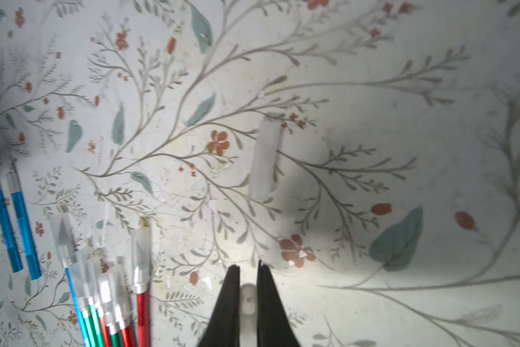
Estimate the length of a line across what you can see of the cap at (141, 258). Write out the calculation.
Real size ~ 4.9 cm
Opposite edges: (141, 227), (141, 293)
Size in pixels = 293 - 227 = 66 px
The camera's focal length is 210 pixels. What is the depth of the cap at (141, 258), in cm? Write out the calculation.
Distance from the camera = focal length * real size / size in pixels = 210 * 4.9 / 66 = 15.6 cm
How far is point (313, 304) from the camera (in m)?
0.117
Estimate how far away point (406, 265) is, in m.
0.098
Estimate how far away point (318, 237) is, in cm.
11.2
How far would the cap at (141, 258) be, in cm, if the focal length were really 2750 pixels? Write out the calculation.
Distance from the camera = focal length * real size / size in pixels = 2750 * 4.9 / 66 = 204.2 cm
